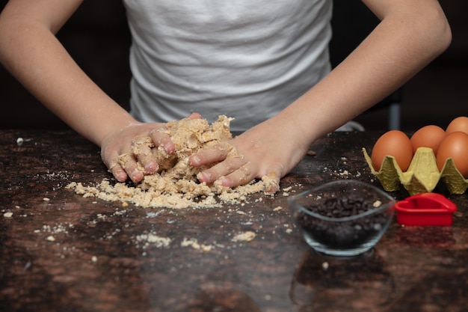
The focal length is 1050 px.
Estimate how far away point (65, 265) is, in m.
1.058
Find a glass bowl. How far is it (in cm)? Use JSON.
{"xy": [342, 216], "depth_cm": 106.8}
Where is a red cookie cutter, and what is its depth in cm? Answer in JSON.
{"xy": [425, 210], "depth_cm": 112.3}
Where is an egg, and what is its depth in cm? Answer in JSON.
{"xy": [392, 149], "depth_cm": 124.6}
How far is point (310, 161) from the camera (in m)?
1.374
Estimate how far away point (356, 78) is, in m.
1.357
